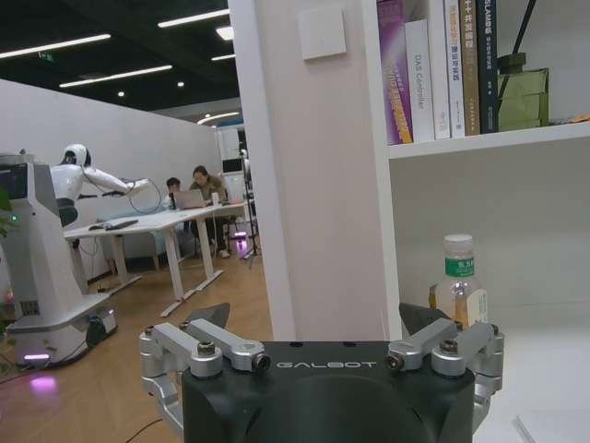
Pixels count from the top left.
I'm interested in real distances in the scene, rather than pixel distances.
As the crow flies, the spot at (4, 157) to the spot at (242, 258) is 2.71 meters.
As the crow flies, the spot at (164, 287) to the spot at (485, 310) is 3.58 meters.
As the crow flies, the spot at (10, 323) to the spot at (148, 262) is 2.20 meters.
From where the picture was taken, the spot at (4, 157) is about 2.16 meters away.
